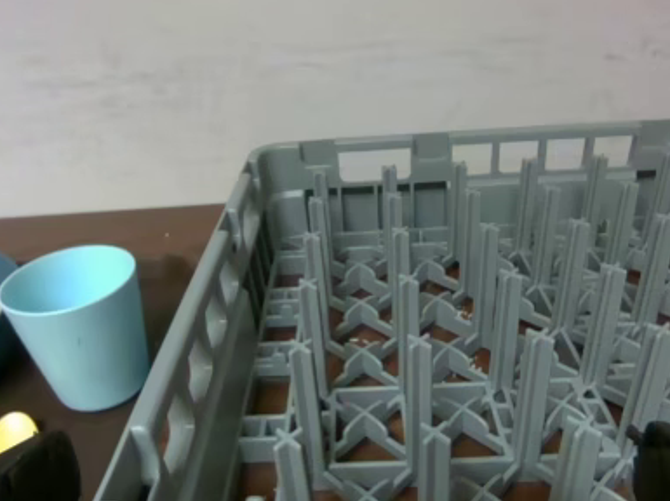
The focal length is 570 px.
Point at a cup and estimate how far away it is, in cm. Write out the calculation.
Location: (61, 280)
Edge pixels: (62, 251), (86, 409)
Size in the image = √((86 − 62)² + (409 − 251)²) = 160 px
True size ≈ 9.9 cm
Depth = focal length × true size ÷ size in the image = 570 × 9.9 ÷ 160 = 35.3 cm
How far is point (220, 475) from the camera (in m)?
0.275
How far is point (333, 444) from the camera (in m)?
0.297
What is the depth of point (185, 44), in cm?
54.2
